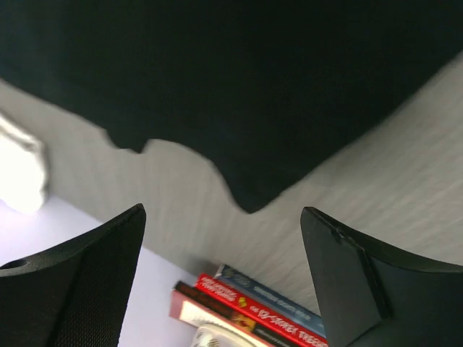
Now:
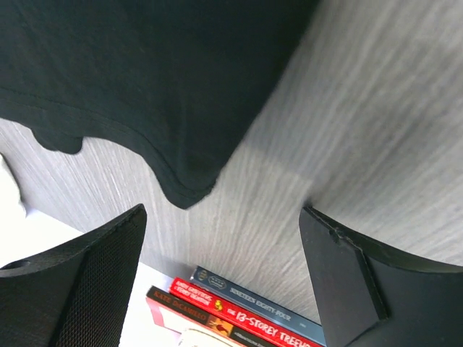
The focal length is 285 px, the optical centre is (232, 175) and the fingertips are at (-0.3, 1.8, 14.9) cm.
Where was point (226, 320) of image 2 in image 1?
[248, 317]
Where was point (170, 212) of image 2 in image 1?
[214, 212]
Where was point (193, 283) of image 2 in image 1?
[219, 279]
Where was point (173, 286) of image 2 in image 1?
[199, 282]
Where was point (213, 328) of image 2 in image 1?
[236, 324]
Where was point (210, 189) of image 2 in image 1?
[275, 197]
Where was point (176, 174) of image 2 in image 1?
[250, 182]
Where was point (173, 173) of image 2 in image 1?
[247, 180]
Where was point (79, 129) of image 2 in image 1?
[156, 133]
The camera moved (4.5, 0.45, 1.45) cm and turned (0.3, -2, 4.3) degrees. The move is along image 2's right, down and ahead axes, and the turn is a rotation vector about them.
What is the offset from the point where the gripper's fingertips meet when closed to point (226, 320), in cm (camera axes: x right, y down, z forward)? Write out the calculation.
In image 1: (248, 317)
Lens distortion: small
With the camera's turn undone = (248, 317) rotated by (-0.3, 2, -4.3) degrees = (269, 317)
Parallax in x = 269 − 226 = 43 px
Pixels from centre = 269 − 232 = 37 px
Depth = (focal length × move right − pixels from centre × move ahead) / parallax = (285 × 4.5 − 37 × 1.45) / 43 = (1282.5 − 53.65) / 43 = 1228.85 / 43 = 28.6 cm
Right of the camera = (x − centre x) × depth / focal length = (226 − 232) × 28.6 / 285 = -0.6 cm
Down from the camera = (y − centre y) × depth / focal length = (320 − 175) × 28.6 / 285 = 14.6 cm
From the fingertips = (right, down, depth) − fingertips = (-0.6, 14.6, 28.6) − (-0.3, 1.8, 14.9) = (-0.3, 12.8, 13.7) cm
Between the fingers? no
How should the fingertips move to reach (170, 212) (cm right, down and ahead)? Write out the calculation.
In image 1: (214, 212)
Lens distortion: small
With the camera's turn undone = (214, 212) rotated by (-0.3, 2, -4.3) degrees = (227, 214)
Parallax in x = 227 − 170 = 57 px
Pixels from centre = 227 − 232 = -5 px
Depth = (focal length × move right − pixels from centre × move ahead) / parallax = (285 × 4.5 − (-5) × 1.45) / 57 = (1282.5 − (-7.25)) / 57 = 1289.75 / 57 = 22.6 cm
Right of the camera = (x − centre x) × depth / focal length = (170 − 232) × 22.6 / 285 = -4.9 cm
Down from the camera = (y − centre y) × depth / focal length = (212 − 175) × 22.6 / 285 = 2.9 cm
From the fingertips = (right, down, depth) − fingertips = (-4.9, 2.9, 22.6) − (-0.3, 1.8, 14.9) = (-4.6, 1.1, 7.7) cm
Between the fingers? no
